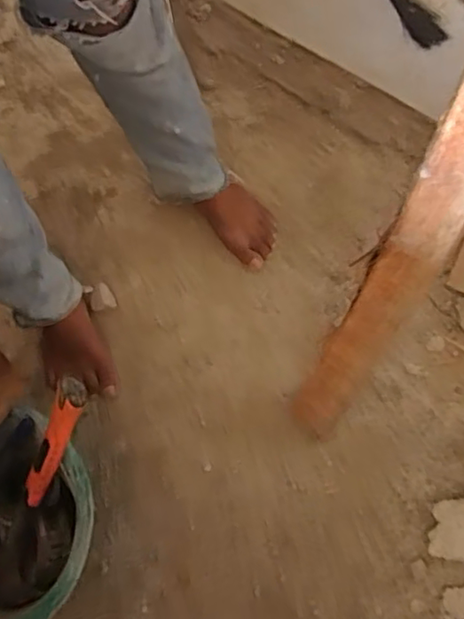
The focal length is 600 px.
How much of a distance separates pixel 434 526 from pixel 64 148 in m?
0.866

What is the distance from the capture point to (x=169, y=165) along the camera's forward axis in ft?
3.030

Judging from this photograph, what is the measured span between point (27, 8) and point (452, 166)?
0.464 metres

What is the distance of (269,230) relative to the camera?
984mm

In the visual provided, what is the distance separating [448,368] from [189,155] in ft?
1.642

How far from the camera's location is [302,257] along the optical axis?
3.241 feet

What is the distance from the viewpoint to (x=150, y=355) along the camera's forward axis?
3.033 ft

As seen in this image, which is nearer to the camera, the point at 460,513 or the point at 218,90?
the point at 460,513

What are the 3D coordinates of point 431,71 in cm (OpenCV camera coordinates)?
(39.3, -46.8, 118.5)

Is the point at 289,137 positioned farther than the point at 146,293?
Yes

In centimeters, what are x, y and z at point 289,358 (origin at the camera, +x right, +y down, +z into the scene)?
(8.9, 7.6, 92.5)

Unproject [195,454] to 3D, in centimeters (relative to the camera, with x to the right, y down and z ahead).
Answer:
(-5.2, 20.6, 85.8)

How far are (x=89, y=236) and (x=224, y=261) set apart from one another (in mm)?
232

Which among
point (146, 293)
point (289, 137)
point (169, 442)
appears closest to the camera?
point (169, 442)

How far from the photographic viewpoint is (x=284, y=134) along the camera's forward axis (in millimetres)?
1077

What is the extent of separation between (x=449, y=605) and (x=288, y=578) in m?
0.206

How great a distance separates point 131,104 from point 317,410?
1.546 feet

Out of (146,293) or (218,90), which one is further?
(218,90)

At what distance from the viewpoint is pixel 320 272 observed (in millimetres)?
971

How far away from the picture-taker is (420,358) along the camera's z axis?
898 mm

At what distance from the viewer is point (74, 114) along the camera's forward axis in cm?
110.8

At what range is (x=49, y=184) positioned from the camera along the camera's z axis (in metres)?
1.066

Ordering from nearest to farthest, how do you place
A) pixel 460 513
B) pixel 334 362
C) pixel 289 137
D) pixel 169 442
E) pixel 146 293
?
1. pixel 334 362
2. pixel 460 513
3. pixel 169 442
4. pixel 146 293
5. pixel 289 137
